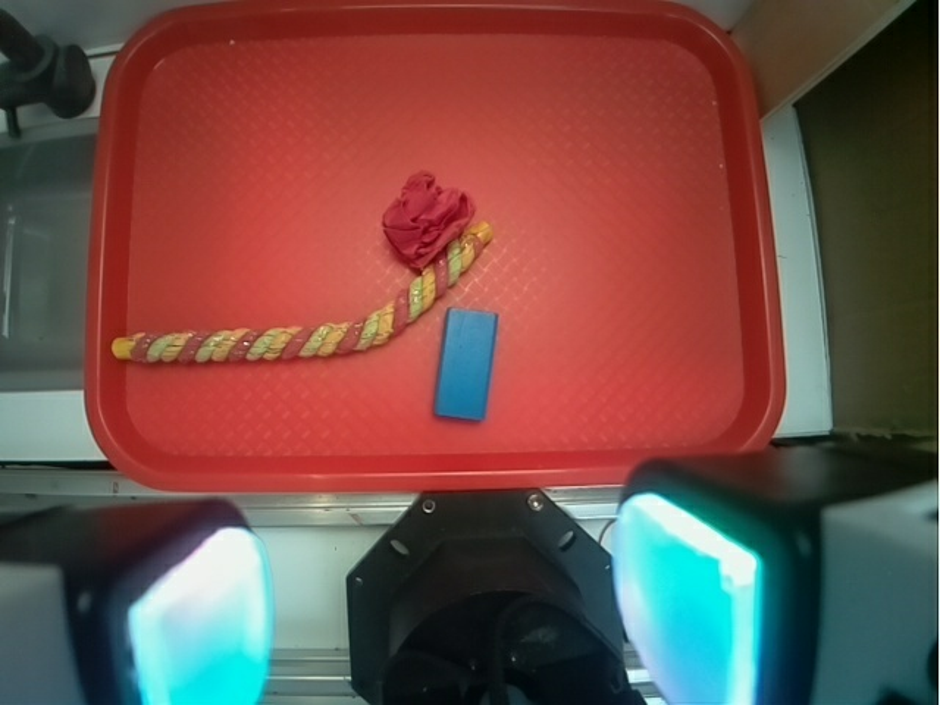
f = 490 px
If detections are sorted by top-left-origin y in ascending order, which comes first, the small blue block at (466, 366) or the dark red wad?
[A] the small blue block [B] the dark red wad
B
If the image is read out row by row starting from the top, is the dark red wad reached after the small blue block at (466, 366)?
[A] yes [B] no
B
